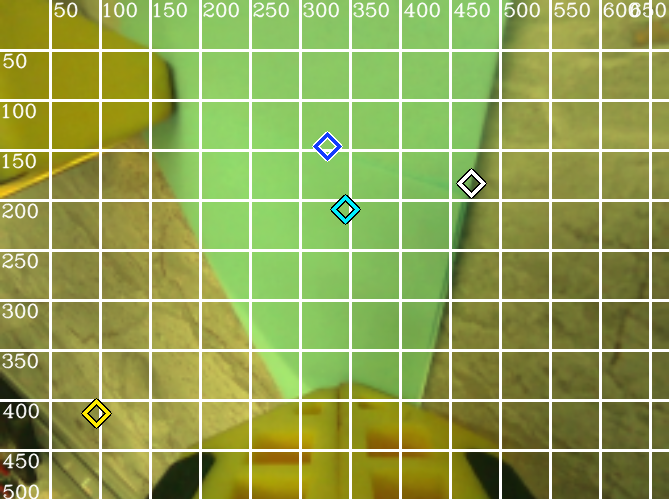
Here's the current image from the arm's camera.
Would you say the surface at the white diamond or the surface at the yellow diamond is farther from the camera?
the surface at the yellow diamond
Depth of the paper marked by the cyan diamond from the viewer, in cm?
7.9 cm
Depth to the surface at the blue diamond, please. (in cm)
7.8 cm
